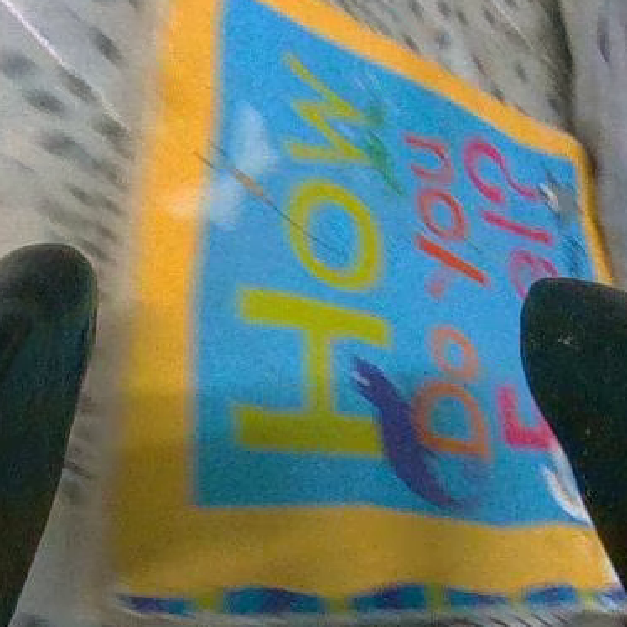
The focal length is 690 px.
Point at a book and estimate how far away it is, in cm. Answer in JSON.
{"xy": [381, 352], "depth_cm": 15.6}
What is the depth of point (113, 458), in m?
0.120
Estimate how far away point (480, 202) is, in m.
0.201
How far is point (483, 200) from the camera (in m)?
0.202
